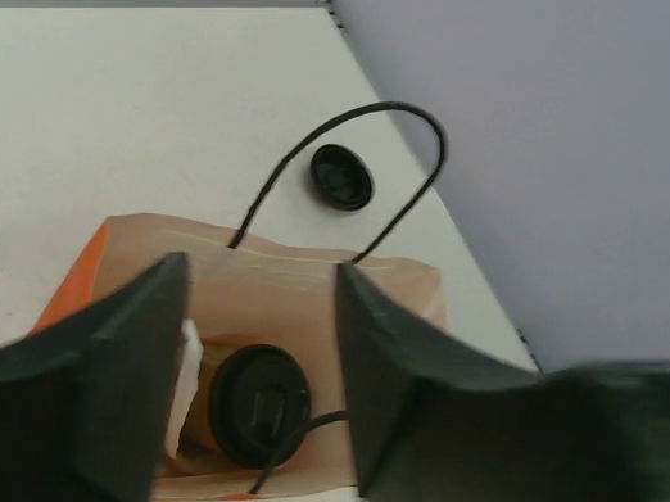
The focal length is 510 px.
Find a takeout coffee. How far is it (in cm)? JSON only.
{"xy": [250, 403], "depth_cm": 36.3}
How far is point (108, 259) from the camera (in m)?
0.228
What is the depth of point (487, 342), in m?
0.718
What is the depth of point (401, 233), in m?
0.724
